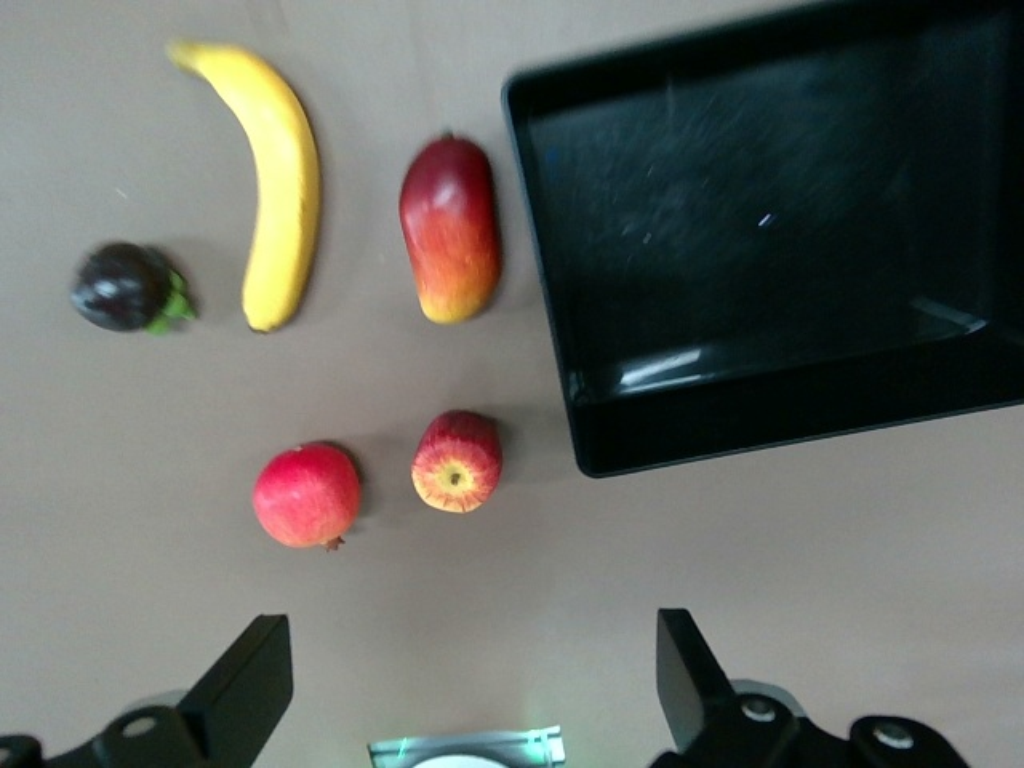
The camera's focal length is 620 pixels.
- How wide is the evenly red round fruit at (308, 488) where the fingers would close on it? [inches] A rough figure will do.
- 3 inches
- Which has the lower depth value, the evenly red round fruit at (308, 488) or the banana?
Options: the banana | the evenly red round fruit
- the banana
- From the camera, how far is the apple at (456, 463)?
Options: 27 inches | 17 inches
- 17 inches
